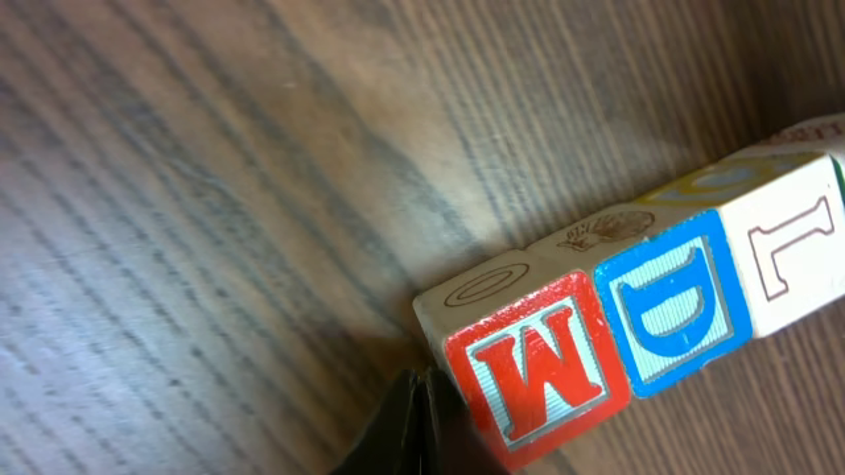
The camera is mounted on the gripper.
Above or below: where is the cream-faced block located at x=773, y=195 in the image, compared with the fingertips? above
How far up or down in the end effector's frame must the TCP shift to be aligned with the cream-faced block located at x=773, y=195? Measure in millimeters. 42 mm up
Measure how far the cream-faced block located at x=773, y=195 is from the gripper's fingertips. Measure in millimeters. 85 mm
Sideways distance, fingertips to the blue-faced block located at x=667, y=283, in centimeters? 5.0 cm right
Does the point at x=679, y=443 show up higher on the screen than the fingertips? no
